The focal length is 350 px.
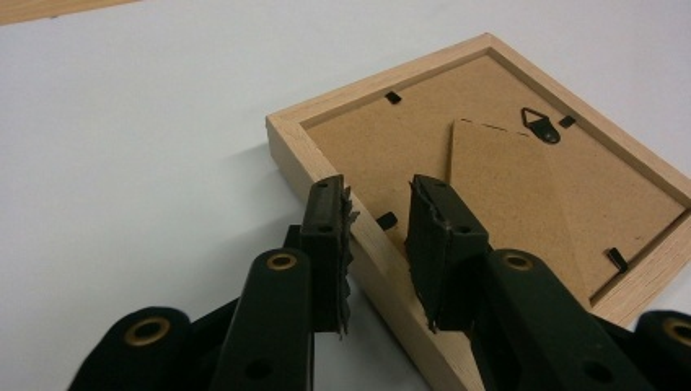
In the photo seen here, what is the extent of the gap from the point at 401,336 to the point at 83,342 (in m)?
0.10

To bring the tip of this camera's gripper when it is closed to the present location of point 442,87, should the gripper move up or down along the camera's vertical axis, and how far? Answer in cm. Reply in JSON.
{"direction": "up", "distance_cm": 5.1}

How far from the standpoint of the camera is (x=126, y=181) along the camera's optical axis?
0.14 m

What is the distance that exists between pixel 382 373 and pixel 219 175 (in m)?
0.10

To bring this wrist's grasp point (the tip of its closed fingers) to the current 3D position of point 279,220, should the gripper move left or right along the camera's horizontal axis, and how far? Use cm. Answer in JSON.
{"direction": "left", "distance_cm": 3.6}

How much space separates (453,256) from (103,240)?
0.13 metres

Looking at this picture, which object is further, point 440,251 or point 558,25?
point 558,25

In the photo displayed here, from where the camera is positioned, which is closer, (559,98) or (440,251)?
(440,251)

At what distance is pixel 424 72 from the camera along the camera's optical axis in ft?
0.47

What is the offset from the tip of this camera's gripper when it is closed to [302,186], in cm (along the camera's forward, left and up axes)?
(0.8, 2.5, 1.0)

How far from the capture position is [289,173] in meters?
0.13

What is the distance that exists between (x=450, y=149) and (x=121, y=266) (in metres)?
0.12

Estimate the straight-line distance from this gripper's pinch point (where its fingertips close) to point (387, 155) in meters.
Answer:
0.02

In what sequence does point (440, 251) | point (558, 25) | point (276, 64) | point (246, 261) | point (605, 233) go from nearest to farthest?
point (440, 251), point (605, 233), point (246, 261), point (276, 64), point (558, 25)

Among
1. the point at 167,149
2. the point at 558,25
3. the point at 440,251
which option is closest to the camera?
the point at 440,251

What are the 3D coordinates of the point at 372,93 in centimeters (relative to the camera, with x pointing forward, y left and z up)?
(13.3, -1.1, 3.8)

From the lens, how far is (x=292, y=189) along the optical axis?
0.15 meters

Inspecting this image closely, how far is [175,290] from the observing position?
121 millimetres

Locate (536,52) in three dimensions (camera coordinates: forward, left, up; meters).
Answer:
(0.216, -0.119, 0.087)

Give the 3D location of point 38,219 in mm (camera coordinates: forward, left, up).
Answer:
(131, 115, -9)

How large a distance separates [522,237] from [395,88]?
0.07m

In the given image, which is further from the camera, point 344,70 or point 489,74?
point 344,70

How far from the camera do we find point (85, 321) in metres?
0.11

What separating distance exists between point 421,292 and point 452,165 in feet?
0.16

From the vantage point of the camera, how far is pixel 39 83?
16.8 cm

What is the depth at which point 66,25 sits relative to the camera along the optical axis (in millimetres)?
193

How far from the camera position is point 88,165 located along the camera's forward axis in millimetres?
146
